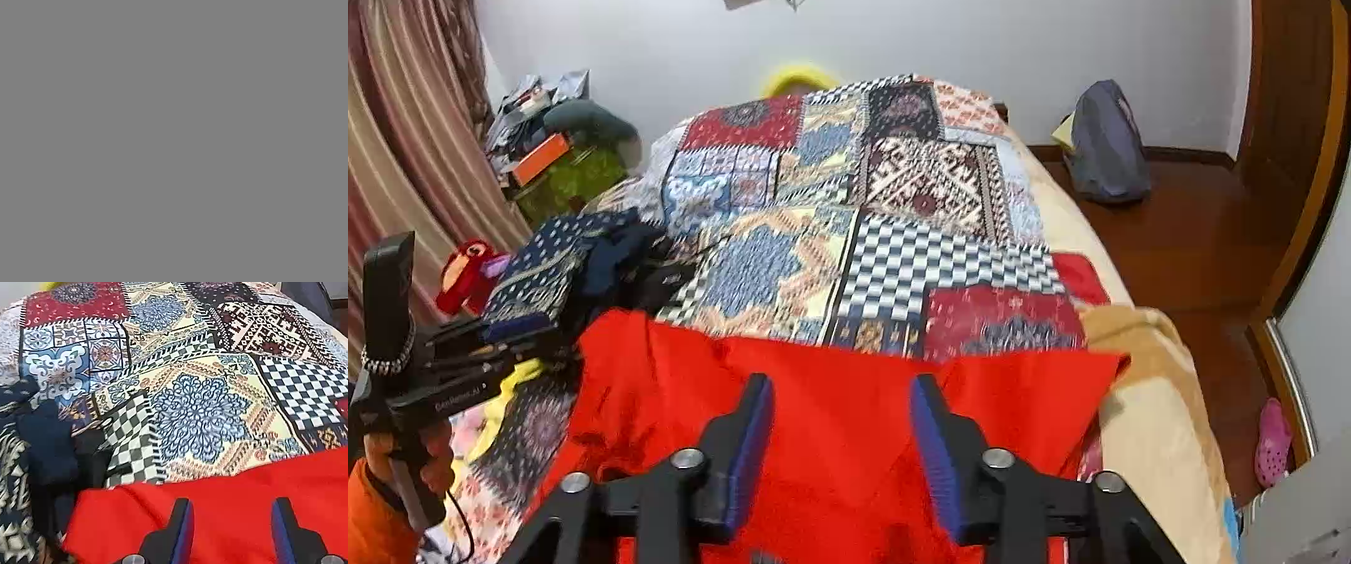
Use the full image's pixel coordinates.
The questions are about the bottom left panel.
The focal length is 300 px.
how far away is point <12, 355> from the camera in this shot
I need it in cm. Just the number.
47.6

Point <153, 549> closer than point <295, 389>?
yes

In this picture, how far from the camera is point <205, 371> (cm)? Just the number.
40.8

